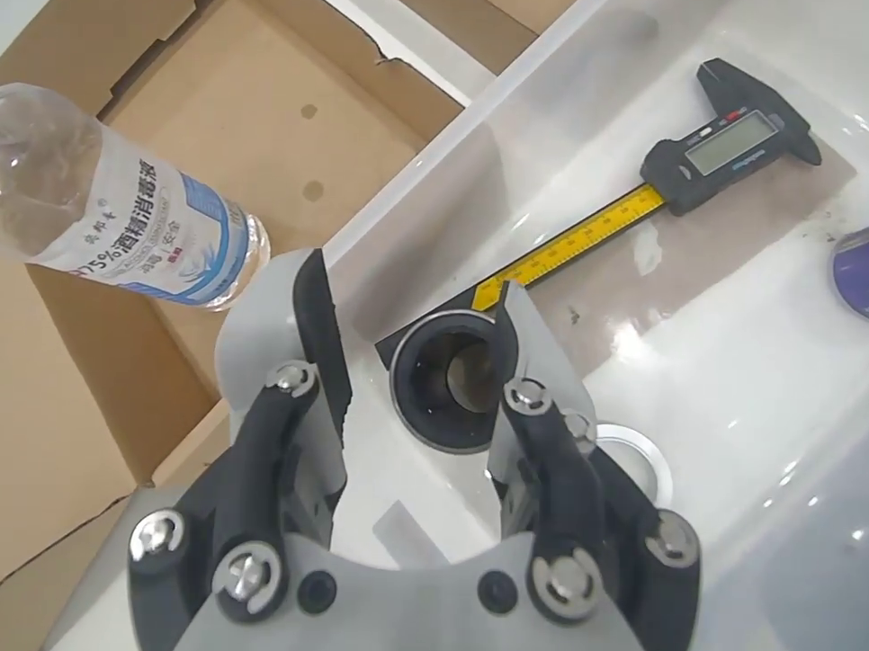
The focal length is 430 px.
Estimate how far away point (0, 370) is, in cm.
24.7
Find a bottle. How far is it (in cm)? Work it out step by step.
Position in the image: (64, 190)
Endpoints: (27, 262), (70, 101)
Apparent size = √((70 − 27)² + (262 − 101)²) = 167 px
Physical size ≈ 6.2 cm
Depth = focal length × physical size ÷ apparent size = 430 × 6.2 ÷ 167 = 16.0 cm
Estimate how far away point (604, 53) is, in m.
0.164
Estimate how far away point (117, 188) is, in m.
0.163
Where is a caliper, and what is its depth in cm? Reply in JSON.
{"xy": [685, 171], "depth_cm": 19.5}
